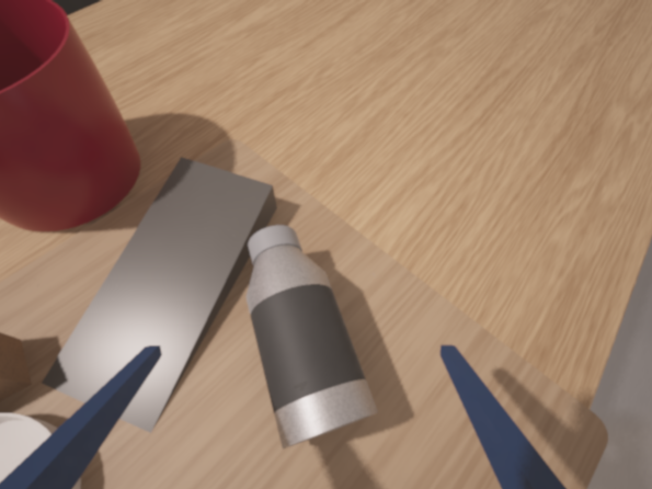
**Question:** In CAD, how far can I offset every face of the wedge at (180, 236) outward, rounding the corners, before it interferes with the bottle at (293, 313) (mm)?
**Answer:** ~7 mm

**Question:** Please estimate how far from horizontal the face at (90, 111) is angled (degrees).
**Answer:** ~87°

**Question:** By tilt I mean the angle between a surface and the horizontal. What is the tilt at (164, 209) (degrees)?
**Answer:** ~9°

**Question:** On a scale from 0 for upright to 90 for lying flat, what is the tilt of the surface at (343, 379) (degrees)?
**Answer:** ~62°

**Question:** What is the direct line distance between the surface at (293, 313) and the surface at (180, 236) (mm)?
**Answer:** ~103 mm

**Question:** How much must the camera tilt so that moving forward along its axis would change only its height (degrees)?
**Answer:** ~32°

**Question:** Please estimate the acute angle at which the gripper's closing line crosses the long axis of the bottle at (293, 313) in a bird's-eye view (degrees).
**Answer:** ~71°

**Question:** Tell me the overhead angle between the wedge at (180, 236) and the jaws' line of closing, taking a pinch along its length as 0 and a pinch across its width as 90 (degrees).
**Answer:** ~69°

